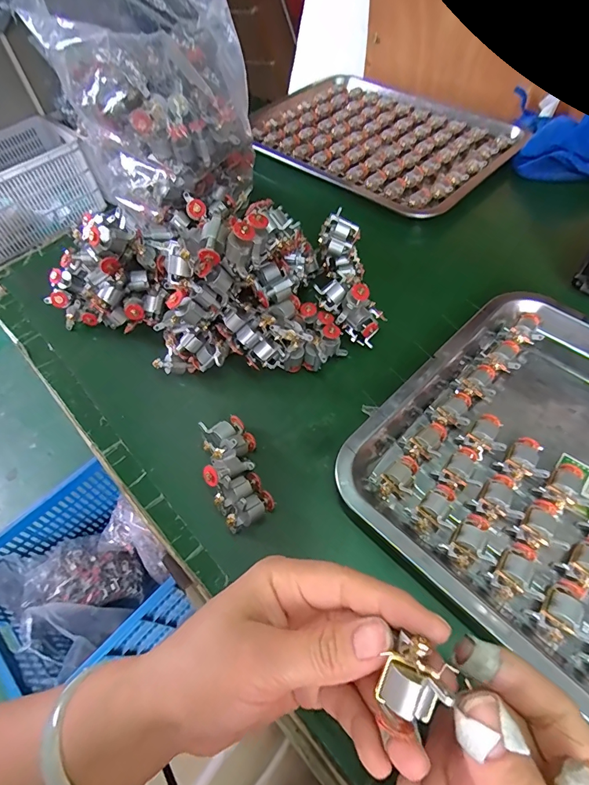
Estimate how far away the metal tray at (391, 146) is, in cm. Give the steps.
Opposite edges: (257, 112), (484, 179)
Real span: about 32.3 cm
Span in the image = sqrt((484 - 257)^2 + (179 - 112)^2) = 237 px
Focal length: about 410 px
Depth = focal length * real span / span in the image = 410 * 32.3 / 237 = 55.9 cm
